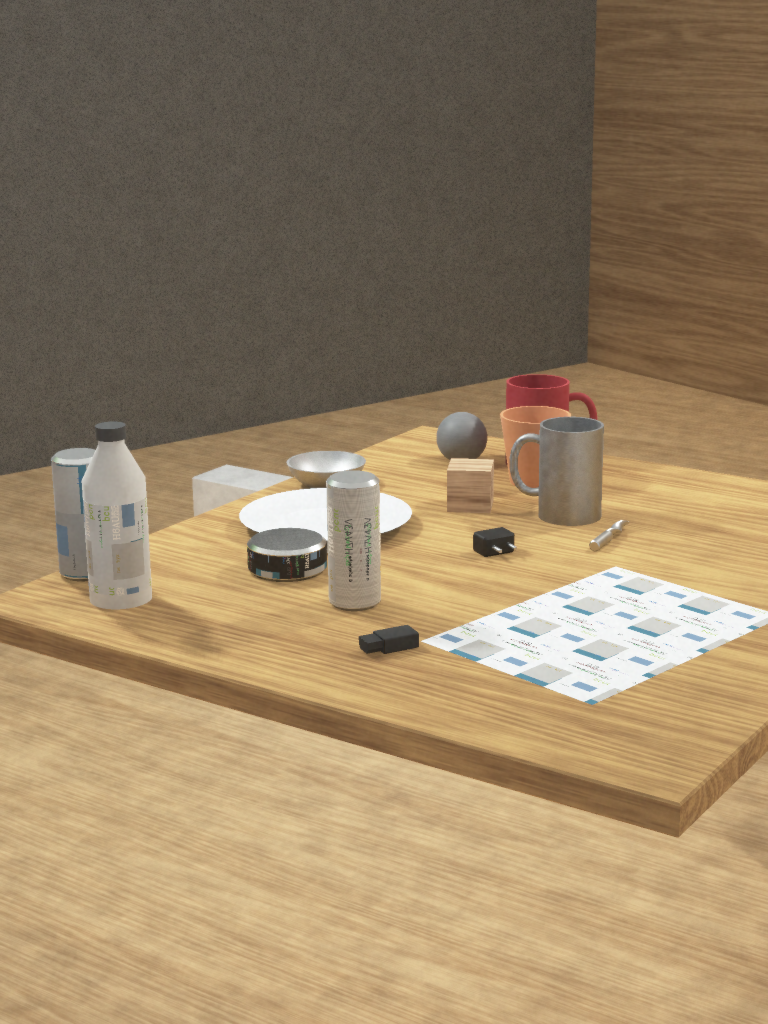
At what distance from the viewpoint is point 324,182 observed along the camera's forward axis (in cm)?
566.4

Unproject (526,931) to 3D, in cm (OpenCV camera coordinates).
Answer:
(22.8, 67.2, 268.0)

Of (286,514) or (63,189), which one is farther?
(63,189)

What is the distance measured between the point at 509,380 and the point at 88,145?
327.2 cm

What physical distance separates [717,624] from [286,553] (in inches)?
17.64

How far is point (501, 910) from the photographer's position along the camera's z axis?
2741 mm

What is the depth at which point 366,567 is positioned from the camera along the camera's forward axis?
1.66m

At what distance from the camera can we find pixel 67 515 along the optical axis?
174.7cm

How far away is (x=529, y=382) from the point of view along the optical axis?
2190 millimetres

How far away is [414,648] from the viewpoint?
62.38 inches

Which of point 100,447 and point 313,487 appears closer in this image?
point 100,447

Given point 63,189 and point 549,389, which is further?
point 63,189

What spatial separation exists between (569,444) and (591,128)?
4.68 m

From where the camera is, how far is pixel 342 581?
1.67m

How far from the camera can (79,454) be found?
1750 millimetres

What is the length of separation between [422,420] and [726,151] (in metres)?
1.42

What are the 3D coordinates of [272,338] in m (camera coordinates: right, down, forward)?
(-0.379, -0.589, 5.687)
